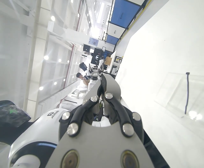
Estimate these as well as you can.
Prompt: Which is farther from the spot the photo was taken from, the spot at (x=69, y=77) or the spot at (x=36, y=21)?
Response: It would be the spot at (x=69, y=77).

Prompt: So how far away from us is the spot at (x=133, y=29) in this picture?
Response: Around 9 feet.

Prompt: Estimate depth: the spot at (x=34, y=40).
Response: Looks like 8 feet.

Prompt: What's the difference between how far the spot at (x=41, y=33) is and how far the spot at (x=139, y=32) is from the camera?
Response: I'd say 7 feet.

Prompt: The spot at (x=139, y=32) is how far from the spot at (x=36, y=21)?
Response: Straight line: 12 feet.

